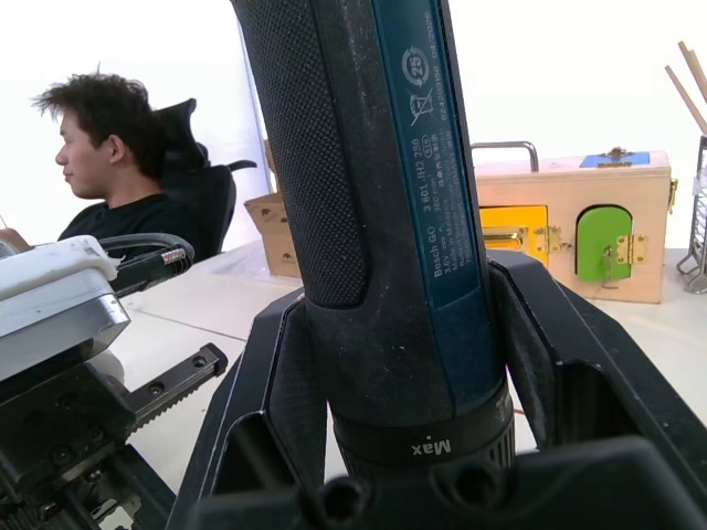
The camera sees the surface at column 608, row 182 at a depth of 36.1 centimeters.
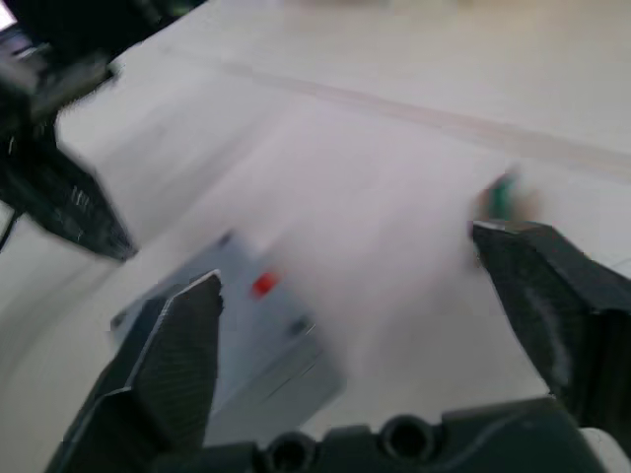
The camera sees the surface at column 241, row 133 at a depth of 33.4 centimeters.
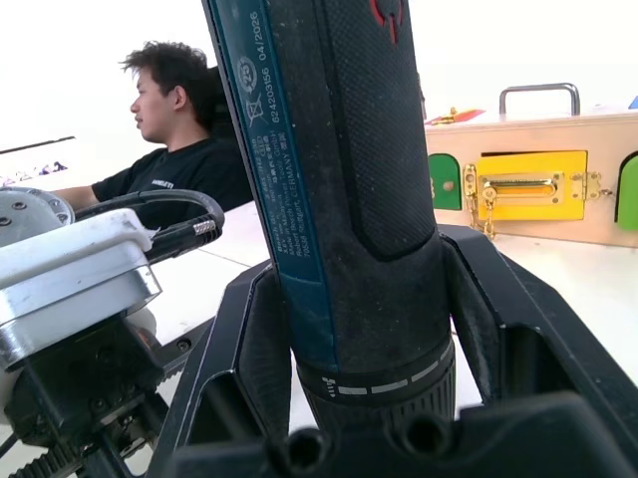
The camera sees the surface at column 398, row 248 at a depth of 7.2 centimeters.
